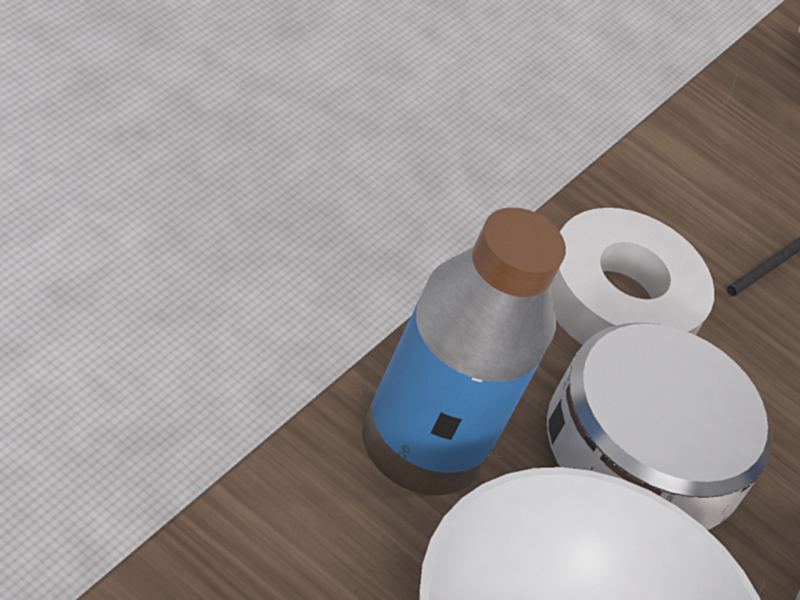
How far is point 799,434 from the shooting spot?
32.30 inches

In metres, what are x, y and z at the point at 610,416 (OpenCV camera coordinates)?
(0.080, 0.044, 0.747)

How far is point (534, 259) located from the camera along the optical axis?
2.192ft

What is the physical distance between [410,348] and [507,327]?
0.142 feet

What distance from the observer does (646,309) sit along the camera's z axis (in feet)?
2.673

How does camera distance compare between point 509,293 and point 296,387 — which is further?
point 296,387

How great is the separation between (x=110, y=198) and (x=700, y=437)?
128.6 cm

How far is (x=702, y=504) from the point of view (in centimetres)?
74.4

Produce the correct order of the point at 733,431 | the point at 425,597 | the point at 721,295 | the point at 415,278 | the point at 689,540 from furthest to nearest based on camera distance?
the point at 415,278 > the point at 721,295 > the point at 733,431 > the point at 689,540 > the point at 425,597

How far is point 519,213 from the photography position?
26.81 inches

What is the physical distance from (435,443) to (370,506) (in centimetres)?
3.6

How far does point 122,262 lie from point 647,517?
4.126 feet

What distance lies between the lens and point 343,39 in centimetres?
223.0

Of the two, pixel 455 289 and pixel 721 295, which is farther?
pixel 721 295

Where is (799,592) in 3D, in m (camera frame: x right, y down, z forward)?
(0.153, 0.112, 0.753)

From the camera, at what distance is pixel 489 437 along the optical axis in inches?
28.47

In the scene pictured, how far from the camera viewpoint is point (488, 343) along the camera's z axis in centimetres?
68.0
